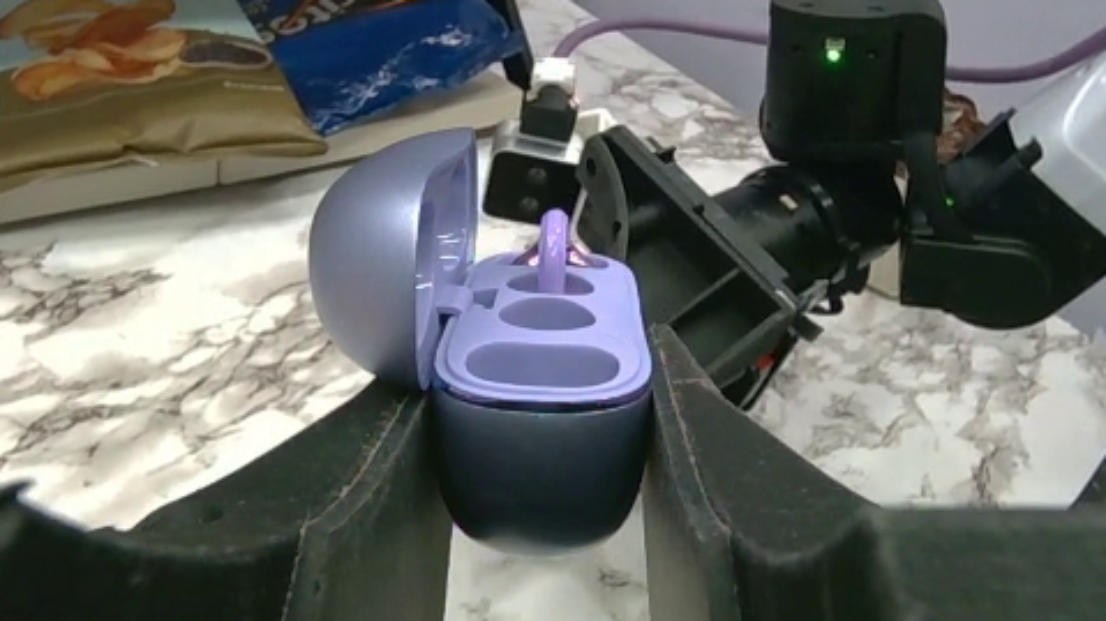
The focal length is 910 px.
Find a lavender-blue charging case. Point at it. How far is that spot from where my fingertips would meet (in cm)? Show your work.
Where the fingertips would meet: pixel (551, 349), depth ≈ 14.9 cm
Lavender-blue charging case: pixel (534, 375), depth ≈ 11.2 cm
Ahead = object depth - fingertip depth = 11.2 - 14.9 = -3.7 cm
Right of the fingertips ≈ -0.1 cm
Down from the fingertips ≈ -0.1 cm
Straight-line distance = √(ahead² + right² + down²) = √((-3.7)² + (-0.1)² + (-0.1)²) = 3.7 cm
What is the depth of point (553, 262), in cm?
13.5
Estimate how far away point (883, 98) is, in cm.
34.9
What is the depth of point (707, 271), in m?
0.310
